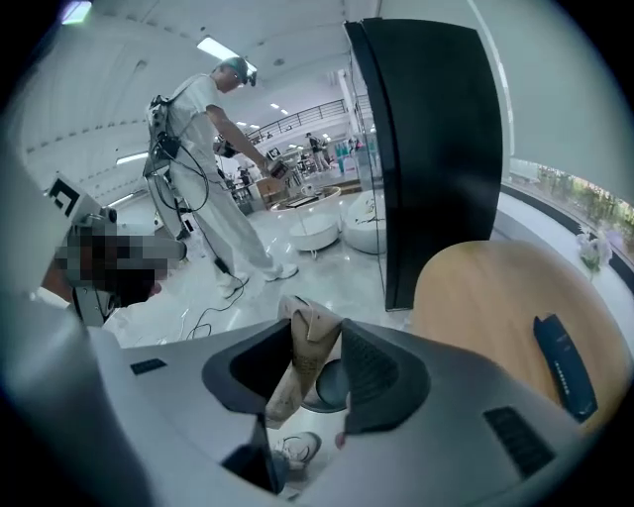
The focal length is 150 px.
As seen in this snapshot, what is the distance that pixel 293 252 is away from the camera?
1397 millimetres

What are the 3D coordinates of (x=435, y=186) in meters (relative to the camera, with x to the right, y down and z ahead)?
(0.318, -0.170, 0.325)

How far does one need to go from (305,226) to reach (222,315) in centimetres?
96.2

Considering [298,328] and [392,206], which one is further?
[392,206]

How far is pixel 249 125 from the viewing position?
14.197 feet

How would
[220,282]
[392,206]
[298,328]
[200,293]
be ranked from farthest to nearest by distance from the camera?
1. [200,293]
2. [220,282]
3. [392,206]
4. [298,328]

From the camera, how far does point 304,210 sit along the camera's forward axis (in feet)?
3.204

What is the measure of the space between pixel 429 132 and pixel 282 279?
1108 mm

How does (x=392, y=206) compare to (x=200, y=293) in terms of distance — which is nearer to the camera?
(x=392, y=206)

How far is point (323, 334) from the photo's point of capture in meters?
0.088

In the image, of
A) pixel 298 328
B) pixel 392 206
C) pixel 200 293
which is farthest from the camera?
pixel 200 293

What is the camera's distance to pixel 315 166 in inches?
185.73

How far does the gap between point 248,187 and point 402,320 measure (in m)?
4.334

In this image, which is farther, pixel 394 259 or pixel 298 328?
pixel 394 259

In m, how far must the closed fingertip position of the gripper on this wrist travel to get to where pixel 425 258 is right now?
0.510

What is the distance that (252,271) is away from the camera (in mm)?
1300

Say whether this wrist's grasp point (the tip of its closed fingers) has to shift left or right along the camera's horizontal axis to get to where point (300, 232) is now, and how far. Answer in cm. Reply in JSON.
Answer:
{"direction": "left", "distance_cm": 13.0}

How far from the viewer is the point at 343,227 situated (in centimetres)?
124.5

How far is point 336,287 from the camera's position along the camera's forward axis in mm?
880

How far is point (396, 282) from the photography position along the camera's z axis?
0.538 metres

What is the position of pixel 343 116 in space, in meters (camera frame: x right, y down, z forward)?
(0.925, -4.733, 4.253)

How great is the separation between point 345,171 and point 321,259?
2641 millimetres

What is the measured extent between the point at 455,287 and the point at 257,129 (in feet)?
22.227

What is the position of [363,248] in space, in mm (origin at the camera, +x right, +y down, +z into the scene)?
(329, -10, 1049)

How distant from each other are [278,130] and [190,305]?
6.117 meters

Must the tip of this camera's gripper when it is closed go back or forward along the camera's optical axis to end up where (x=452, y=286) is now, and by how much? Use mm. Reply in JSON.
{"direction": "forward", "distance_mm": 98}

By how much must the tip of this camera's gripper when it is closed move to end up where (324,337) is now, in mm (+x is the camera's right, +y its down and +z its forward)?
(12, 3, -18)
